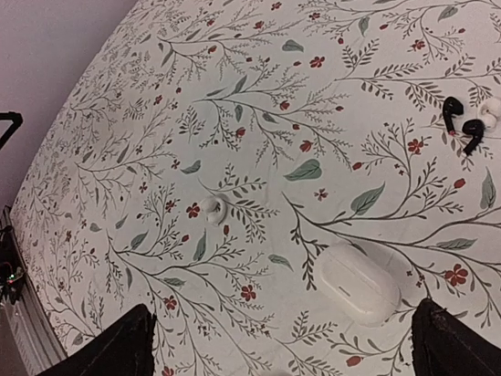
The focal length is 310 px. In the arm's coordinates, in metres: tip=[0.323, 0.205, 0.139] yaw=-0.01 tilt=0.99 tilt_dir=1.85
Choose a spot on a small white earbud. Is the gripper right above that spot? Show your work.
Small white earbud: at (213, 205)
Spot straight below the gripper: (351, 315)
Offset right in the picture ≈ -0.123 m
Offset up in the picture ≈ 0.102 m
Picture right, in the arm's axes = (cos(yaw), sin(yaw)) = (cos(-0.01), sin(-0.01)) = (1.000, -0.010)
Picture up, in the arm's axes = (-sin(yaw), cos(yaw)) = (0.010, 1.000)
Move = offset right × picture right + offset up × picture up = -0.123 × (1.000, -0.010) + 0.102 × (0.010, 1.000) = (-0.122, 0.103) m
Target = tip + move = (0.323, 0.205) + (-0.122, 0.103) = (0.201, 0.308) m
Distance to move = √((-0.122)² + 0.103²) = 0.160 m
Lined up (within 0.02 m)? 0.160 ≥ 0.02, so no
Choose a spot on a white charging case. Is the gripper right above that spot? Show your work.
White charging case: at (349, 278)
Spot straight below the gripper: (351, 315)
Offset right in the picture ≈ 0.000 m
Offset up in the picture ≈ 0.024 m
Picture right, in the arm's axes = (cos(yaw), sin(yaw)) = (cos(-0.01), sin(-0.01)) = (1.000, -0.010)
Picture up, in the arm's axes = (-sin(yaw), cos(yaw)) = (0.010, 1.000)
Move = offset right × picture right + offset up × picture up = 0.000 × (1.000, -0.010) + 0.024 × (0.010, 1.000) = (0.000, 0.024) m
Target = tip + move = (0.323, 0.205) + (0.000, 0.024) = (0.323, 0.229) m
Distance to move = √(0.000² + 0.024²) = 0.024 m
Lined up (within 0.02 m)? 0.024 ≥ 0.02, so no
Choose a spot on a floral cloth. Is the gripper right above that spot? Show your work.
Floral cloth: at (278, 87)
Spot straight below the gripper: (351, 315)
Offset right in the picture ≈ -0.055 m
Offset up in the picture ≈ 0.224 m
Picture right, in the arm's axes = (cos(yaw), sin(yaw)) = (cos(-0.01), sin(-0.01)) = (1.000, -0.010)
Picture up, in the arm's axes = (-sin(yaw), cos(yaw)) = (0.010, 1.000)
Move = offset right × picture right + offset up × picture up = -0.055 × (1.000, -0.010) + 0.224 × (0.010, 1.000) = (-0.053, 0.225) m
Target = tip + move = (0.323, 0.205) + (-0.053, 0.225) = (0.270, 0.430) m
Distance to move = √((-0.053)² + 0.225²) = 0.231 m
Lined up (within 0.02 m)? 0.231 ≥ 0.02, so no
